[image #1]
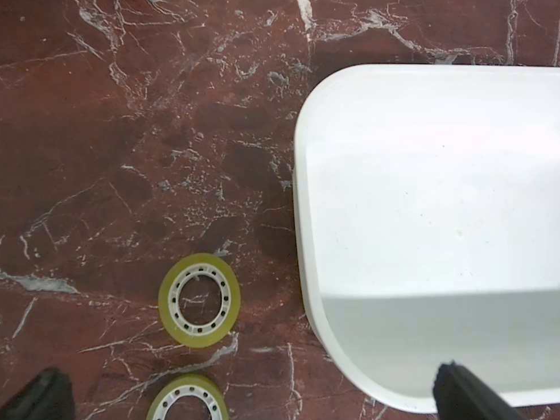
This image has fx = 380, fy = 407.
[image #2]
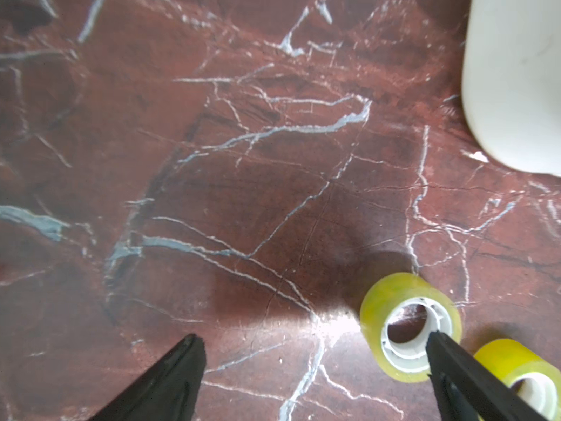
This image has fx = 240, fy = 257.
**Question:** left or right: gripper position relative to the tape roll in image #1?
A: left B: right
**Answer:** B

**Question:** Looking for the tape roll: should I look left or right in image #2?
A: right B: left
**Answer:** A

